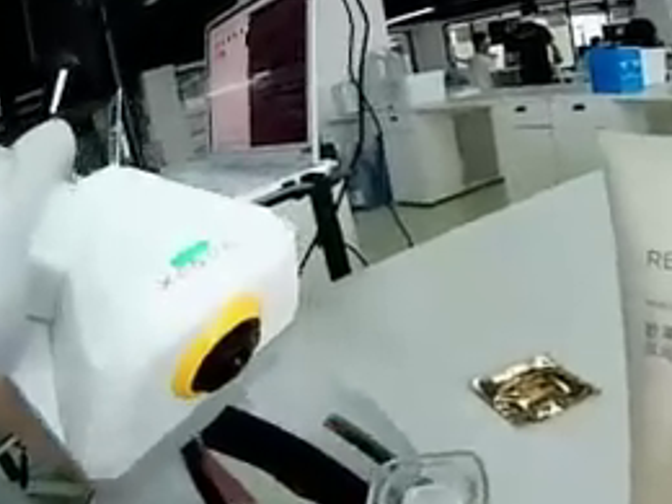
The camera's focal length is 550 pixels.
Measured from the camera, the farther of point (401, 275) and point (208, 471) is point (401, 275).
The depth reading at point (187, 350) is 10.5 cm.
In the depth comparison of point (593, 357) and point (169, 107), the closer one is point (593, 357).
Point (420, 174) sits 381.2 cm from the camera.
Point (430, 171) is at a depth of 381.0 cm.
